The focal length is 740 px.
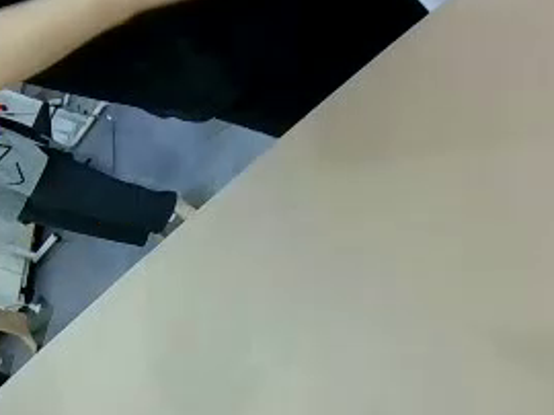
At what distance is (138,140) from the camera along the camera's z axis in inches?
144.66

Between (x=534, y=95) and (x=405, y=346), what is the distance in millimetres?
176

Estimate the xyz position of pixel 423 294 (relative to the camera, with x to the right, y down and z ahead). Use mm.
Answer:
(92, 53, 457)

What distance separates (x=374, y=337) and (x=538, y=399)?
0.14 meters

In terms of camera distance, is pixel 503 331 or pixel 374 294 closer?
pixel 503 331

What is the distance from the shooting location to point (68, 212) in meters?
2.53

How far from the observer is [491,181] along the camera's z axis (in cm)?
44.3

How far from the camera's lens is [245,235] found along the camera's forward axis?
666 mm

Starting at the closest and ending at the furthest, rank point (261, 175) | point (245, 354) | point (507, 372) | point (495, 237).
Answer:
point (507, 372)
point (495, 237)
point (245, 354)
point (261, 175)

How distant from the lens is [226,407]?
0.59 m

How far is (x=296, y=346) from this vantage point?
0.55 meters

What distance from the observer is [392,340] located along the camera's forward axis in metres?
0.46

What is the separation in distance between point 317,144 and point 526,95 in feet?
0.71

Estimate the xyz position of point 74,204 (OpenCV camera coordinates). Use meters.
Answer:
(-0.699, -0.022, 2.520)

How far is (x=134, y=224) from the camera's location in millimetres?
2657

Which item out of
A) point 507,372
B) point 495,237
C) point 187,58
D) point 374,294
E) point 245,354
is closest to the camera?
point 507,372

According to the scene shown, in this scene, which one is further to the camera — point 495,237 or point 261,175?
point 261,175

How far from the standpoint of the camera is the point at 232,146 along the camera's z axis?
109.42 inches

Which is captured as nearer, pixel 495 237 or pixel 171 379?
pixel 495 237

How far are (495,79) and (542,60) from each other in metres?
0.04

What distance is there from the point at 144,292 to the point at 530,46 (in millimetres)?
509

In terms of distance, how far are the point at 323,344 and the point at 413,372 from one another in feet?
0.31

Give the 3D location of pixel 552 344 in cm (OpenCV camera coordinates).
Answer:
(14.5, 6.7, 36.5)
